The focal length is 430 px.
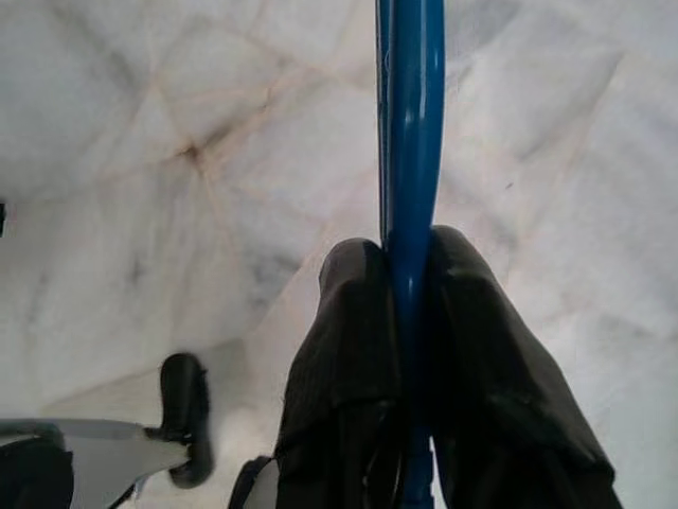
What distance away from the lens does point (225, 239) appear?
65.9 centimetres

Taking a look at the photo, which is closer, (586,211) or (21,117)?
(586,211)

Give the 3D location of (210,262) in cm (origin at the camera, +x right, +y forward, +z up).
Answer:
(-20.0, 65.6, -2.2)

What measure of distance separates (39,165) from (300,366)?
2.802 ft

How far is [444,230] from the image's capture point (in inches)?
3.25

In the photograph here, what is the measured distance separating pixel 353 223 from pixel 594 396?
432mm

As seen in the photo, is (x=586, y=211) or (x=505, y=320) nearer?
(x=505, y=320)

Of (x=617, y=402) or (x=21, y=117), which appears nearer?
(x=617, y=402)

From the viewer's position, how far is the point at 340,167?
66.2 cm

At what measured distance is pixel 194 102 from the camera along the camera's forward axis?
689 millimetres

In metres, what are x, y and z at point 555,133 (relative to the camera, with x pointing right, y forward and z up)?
(0.332, 0.654, 0.177)

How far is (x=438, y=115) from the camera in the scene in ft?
0.22

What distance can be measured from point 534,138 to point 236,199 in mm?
470

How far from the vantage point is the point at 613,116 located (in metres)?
0.65

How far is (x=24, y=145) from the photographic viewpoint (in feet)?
2.45

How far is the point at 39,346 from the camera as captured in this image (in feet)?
2.17

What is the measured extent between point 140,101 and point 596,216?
74.4cm
